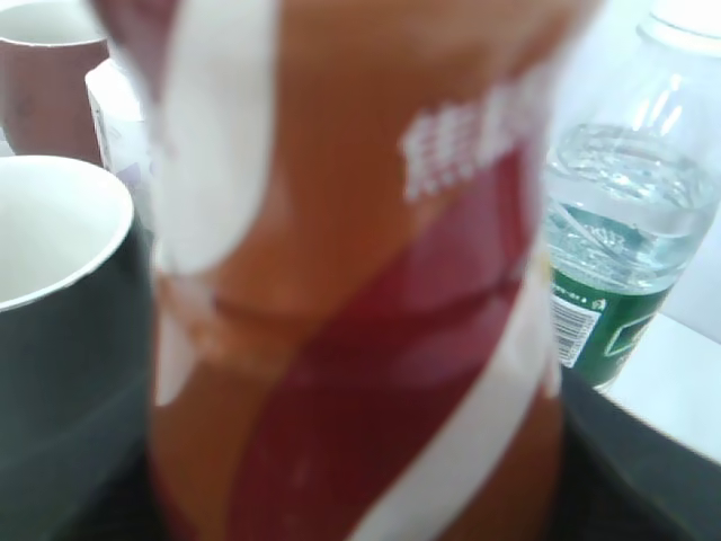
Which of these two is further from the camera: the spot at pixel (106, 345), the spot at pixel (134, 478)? The spot at pixel (106, 345).
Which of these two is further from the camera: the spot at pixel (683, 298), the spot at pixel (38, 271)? The spot at pixel (683, 298).
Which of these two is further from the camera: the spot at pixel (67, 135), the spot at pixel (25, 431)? The spot at pixel (67, 135).
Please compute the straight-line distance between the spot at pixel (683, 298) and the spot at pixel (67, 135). Roughly 324 mm.
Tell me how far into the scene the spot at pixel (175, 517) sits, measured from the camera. Roughly 75 mm.
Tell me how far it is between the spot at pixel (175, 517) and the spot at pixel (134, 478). Roughly 11 mm.
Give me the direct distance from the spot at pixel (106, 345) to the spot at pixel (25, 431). Roughly 32 mm.
